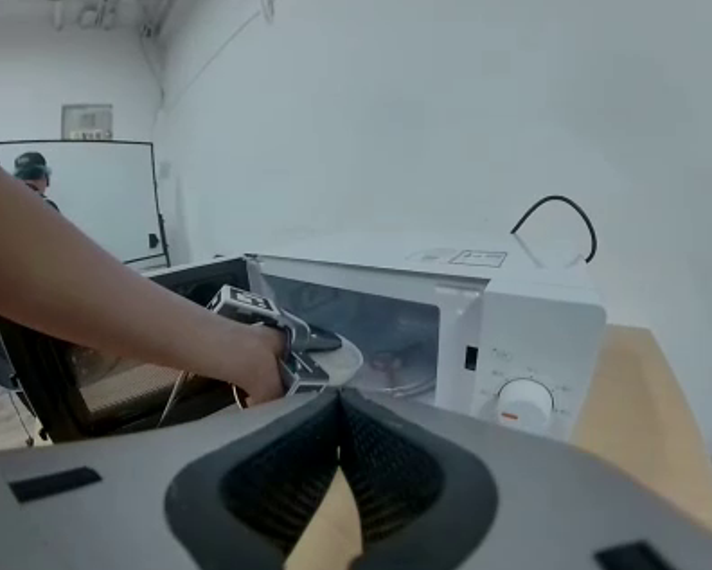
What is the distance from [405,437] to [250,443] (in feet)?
0.15

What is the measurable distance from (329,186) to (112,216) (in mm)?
1554

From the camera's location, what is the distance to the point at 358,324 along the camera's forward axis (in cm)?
59.8

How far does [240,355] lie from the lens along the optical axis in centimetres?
23.2

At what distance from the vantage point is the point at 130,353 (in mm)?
180

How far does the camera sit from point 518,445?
7.1cm

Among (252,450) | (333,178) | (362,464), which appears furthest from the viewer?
(333,178)

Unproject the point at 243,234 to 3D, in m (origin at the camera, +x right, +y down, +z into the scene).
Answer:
(-0.609, -0.265, 1.382)

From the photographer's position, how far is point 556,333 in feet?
0.48

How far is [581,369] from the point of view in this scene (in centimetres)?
14.2

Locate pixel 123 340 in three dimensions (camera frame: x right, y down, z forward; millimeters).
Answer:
(-181, 49, 173)

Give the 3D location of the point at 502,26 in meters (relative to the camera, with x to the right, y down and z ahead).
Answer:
(0.396, -0.659, 0.473)

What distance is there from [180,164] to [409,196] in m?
1.82

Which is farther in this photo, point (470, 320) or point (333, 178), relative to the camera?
point (333, 178)

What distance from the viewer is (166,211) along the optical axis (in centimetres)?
204.6

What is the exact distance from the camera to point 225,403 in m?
0.39

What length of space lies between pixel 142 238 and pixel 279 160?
49.93 inches

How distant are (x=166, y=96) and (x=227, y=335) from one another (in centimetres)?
258.8

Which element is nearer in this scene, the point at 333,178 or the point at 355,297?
the point at 355,297

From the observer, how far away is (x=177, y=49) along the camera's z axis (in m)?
1.41

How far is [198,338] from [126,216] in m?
1.94

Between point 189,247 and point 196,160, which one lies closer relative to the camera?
point 196,160

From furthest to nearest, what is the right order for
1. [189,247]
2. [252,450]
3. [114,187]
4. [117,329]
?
1. [189,247]
2. [114,187]
3. [117,329]
4. [252,450]
